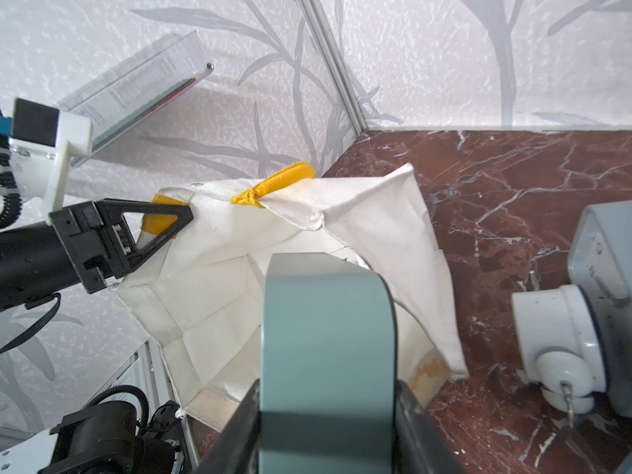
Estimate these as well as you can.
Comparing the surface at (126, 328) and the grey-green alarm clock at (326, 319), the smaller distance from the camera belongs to the grey-green alarm clock at (326, 319).
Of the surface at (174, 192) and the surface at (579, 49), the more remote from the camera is the surface at (579, 49).
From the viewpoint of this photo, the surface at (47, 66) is 17.2 in away.
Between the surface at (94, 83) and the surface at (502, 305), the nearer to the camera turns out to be the surface at (502, 305).
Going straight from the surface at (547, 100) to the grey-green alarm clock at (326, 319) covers 22.9 in.
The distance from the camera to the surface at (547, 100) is 17.1 in.
